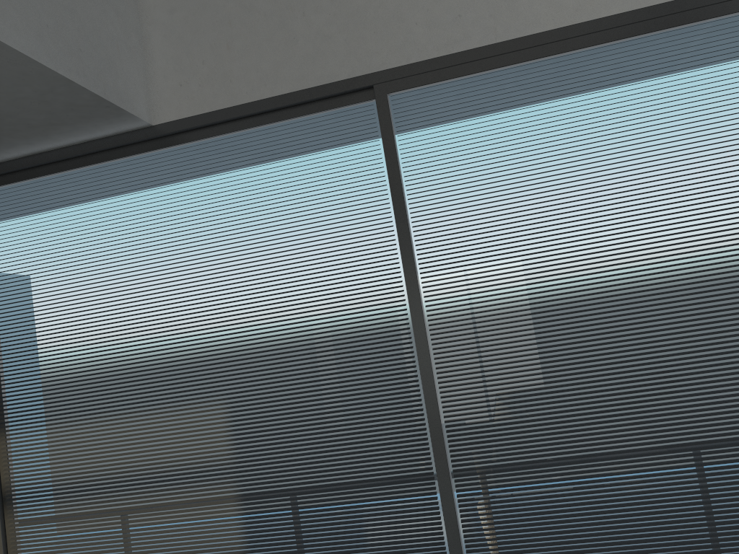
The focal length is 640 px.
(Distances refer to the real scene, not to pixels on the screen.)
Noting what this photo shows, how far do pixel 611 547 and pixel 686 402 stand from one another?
0.58m

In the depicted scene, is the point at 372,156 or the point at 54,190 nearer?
the point at 372,156

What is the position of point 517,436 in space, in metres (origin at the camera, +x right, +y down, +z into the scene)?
(0.55, 0.59, 2.37)

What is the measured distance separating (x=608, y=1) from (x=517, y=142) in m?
0.62

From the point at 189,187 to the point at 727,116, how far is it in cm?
211

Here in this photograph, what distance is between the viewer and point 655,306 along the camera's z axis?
7.54 ft

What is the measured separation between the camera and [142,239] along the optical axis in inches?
109

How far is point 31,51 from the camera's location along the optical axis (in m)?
2.06

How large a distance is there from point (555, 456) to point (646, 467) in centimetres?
31

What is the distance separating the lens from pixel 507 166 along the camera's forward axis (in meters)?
2.44

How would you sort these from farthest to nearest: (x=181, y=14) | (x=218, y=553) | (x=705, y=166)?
(x=181, y=14), (x=218, y=553), (x=705, y=166)

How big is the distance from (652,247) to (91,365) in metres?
2.32

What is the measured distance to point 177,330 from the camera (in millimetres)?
2667

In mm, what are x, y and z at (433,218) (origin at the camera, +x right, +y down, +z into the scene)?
(247, -225, 2476)

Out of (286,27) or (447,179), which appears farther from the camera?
(286,27)

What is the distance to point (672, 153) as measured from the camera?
7.62ft

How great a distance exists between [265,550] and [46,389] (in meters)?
1.19

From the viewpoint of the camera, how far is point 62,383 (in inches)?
109

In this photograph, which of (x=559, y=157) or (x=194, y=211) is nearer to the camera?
(x=559, y=157)

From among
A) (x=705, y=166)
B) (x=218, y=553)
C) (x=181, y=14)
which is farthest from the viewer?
(x=181, y=14)

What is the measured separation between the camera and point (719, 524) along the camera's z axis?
7.23 feet

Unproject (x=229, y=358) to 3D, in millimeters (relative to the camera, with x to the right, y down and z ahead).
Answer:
(-581, 336, 2648)

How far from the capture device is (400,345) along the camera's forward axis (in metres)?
2.47
